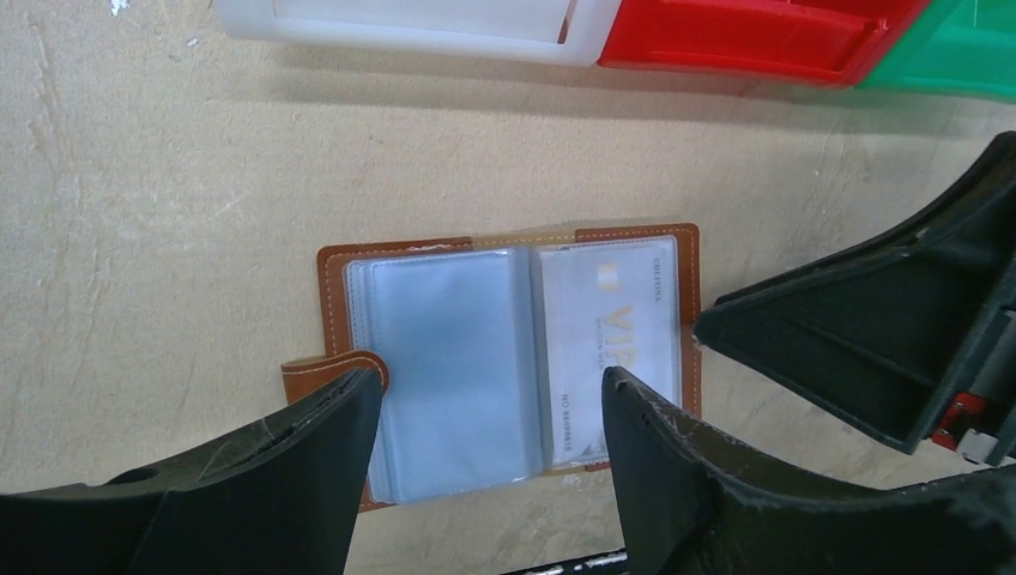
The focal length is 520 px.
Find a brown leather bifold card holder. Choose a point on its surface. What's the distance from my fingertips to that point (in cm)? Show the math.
Where the fingertips would meet: pixel (488, 379), depth ≈ 14.8 cm
Brown leather bifold card holder: pixel (491, 320), depth ≈ 20.0 cm
Ahead = object depth - fingertip depth = 20.0 - 14.8 = 5.2 cm
Right of the fingertips ≈ -0.2 cm
Down from the fingertips ≈ -1.4 cm
Straight-line distance = √(ahead² + right² + down²) = √(5.2² + (-0.2)² + (-1.4)²) = 5.4 cm
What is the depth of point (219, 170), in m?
0.177
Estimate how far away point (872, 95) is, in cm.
25.9
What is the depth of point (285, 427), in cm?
9.5
